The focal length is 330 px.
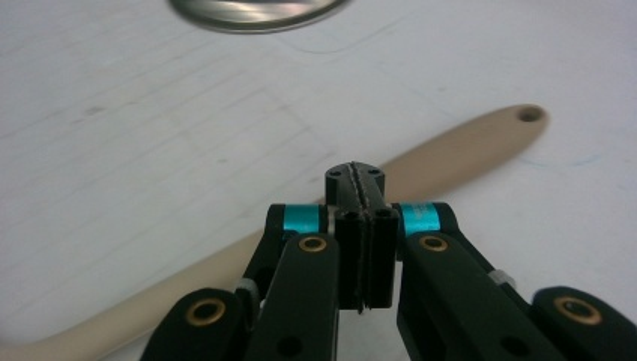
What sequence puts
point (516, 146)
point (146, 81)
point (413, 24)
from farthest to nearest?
point (413, 24), point (146, 81), point (516, 146)

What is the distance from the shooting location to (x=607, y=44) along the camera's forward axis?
0.191 meters

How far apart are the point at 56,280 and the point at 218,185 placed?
0.069 metres

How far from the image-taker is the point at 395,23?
0.209 meters

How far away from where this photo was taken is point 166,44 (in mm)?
205

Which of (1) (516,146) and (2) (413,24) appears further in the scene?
(2) (413,24)

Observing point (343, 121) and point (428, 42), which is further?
point (428, 42)

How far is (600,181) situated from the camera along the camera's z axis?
13.9cm

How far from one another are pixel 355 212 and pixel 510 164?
104 millimetres

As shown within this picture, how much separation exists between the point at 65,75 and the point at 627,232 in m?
0.288

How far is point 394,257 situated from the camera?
0.076 meters

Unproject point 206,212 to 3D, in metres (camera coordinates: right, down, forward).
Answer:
(-0.047, 0.014, 0.137)

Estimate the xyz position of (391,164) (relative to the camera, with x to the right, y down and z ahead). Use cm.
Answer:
(3.1, -0.6, 13.7)

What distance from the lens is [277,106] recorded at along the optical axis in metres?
0.170

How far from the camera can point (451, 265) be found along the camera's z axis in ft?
0.203

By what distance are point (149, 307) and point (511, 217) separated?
13.5cm

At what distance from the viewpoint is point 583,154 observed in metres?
0.147

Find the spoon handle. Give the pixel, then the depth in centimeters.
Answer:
(451, 154), 13.9 centimeters
